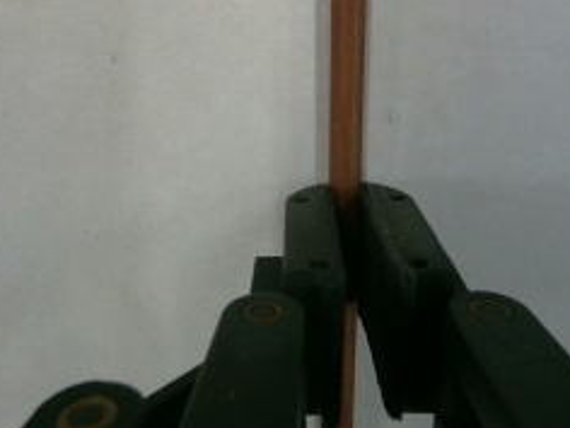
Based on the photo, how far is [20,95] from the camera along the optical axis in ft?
0.347

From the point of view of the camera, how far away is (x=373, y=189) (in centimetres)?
9.7

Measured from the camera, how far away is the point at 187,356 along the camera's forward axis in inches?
4.54

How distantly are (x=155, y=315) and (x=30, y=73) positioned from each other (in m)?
0.056

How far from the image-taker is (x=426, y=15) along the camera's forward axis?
10.1 cm

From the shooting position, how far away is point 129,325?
11.4 cm

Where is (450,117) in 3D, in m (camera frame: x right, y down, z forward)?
(0.034, -0.020, 0.105)

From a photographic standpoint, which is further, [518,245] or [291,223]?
[518,245]

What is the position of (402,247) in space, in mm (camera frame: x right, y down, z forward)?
(17, 5, 74)

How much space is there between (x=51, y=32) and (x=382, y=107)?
0.067 m

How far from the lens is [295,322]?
66 mm

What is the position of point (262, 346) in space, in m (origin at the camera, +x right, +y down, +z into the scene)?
(-0.003, 0.015, 0.062)

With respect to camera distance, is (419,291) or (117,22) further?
(117,22)

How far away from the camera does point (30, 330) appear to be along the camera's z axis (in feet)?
0.377

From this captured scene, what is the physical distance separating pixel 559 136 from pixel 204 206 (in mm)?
75

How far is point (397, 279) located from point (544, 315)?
59mm

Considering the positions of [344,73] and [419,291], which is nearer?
[419,291]

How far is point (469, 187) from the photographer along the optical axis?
0.107 m

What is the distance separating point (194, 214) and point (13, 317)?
4.5 cm

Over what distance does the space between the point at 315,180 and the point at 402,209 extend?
0.024m

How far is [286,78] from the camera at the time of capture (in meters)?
0.104
